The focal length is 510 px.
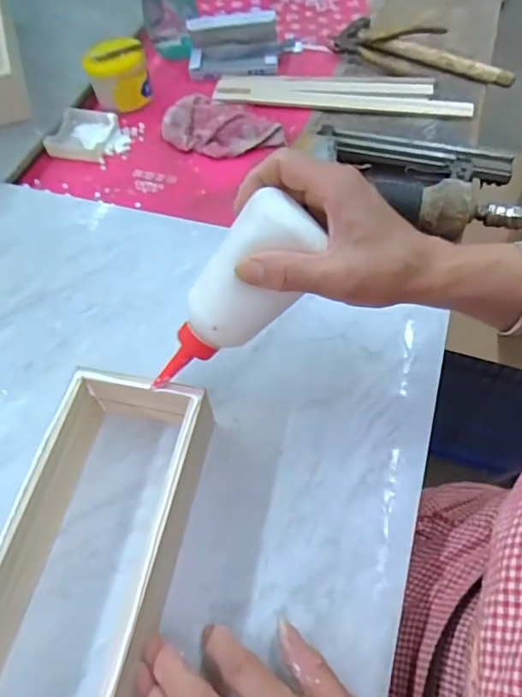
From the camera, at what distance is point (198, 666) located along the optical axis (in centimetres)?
32.1

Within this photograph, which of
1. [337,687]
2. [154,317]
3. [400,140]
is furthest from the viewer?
[400,140]

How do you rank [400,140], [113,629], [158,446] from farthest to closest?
[400,140], [158,446], [113,629]

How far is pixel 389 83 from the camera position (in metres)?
0.662

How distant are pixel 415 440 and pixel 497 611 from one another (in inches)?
8.30

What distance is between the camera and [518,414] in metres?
0.873

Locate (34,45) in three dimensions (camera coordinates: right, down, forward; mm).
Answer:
(-341, -455, 761)

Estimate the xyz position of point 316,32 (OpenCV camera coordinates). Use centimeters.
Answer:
(8.4, -48.1, 76.9)

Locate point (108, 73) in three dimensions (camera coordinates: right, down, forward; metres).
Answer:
(-0.193, -0.348, 0.640)

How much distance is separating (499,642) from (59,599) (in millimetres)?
284

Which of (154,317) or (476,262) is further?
(154,317)

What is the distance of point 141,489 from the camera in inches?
15.11

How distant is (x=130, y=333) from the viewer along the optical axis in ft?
1.527

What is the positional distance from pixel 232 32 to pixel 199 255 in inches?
15.94

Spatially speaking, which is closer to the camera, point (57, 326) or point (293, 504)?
point (293, 504)

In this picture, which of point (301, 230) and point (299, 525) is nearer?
point (301, 230)

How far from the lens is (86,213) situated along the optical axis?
546mm

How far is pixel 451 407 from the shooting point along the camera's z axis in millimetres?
903

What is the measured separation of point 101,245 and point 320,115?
332 millimetres

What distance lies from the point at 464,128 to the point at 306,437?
1.485 ft

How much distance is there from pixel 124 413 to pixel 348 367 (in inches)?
7.49

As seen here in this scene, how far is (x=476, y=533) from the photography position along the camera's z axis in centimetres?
37.0

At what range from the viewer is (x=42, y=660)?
1.075 feet
